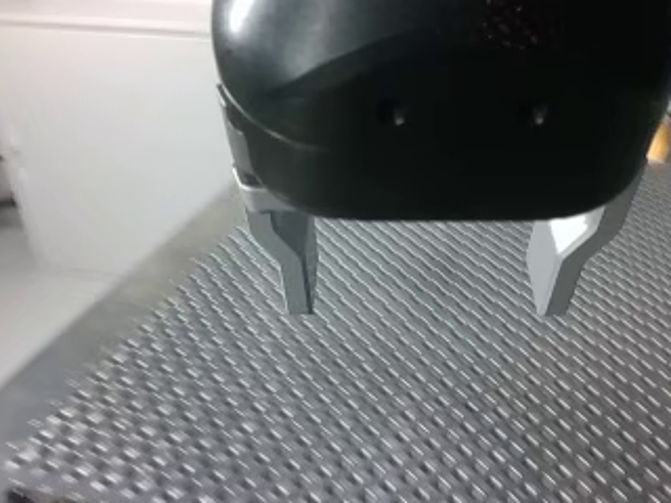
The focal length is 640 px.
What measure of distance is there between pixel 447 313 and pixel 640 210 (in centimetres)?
31.0

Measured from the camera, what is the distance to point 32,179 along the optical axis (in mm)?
1795

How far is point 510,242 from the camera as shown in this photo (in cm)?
63.4

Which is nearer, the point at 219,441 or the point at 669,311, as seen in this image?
the point at 219,441

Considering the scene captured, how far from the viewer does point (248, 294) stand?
55.8 cm

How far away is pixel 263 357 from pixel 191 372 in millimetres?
52

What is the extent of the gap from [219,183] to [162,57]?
0.317 metres

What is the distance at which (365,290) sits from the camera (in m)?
0.561

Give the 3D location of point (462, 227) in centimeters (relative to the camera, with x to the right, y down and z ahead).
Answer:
(13.4, -2.6, 66.5)

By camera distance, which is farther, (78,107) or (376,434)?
(78,107)

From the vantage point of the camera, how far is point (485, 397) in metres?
0.436

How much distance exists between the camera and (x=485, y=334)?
49.8cm

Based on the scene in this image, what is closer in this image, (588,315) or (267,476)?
(267,476)

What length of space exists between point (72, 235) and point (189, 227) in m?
1.327

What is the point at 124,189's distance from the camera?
1727mm

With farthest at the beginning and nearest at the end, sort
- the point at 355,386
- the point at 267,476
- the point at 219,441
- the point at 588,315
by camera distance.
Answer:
1. the point at 588,315
2. the point at 355,386
3. the point at 219,441
4. the point at 267,476

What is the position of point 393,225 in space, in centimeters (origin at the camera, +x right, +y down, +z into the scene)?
(6.1, -2.8, 67.0)

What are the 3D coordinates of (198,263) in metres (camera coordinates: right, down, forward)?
(-0.128, 0.011, 0.608)

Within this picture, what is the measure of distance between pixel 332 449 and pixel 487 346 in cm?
15.5

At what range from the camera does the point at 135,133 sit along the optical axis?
1624 millimetres

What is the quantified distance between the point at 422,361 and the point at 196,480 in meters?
0.183

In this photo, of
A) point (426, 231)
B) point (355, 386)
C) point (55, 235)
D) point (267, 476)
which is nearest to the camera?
point (267, 476)

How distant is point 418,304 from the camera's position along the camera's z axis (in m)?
0.539
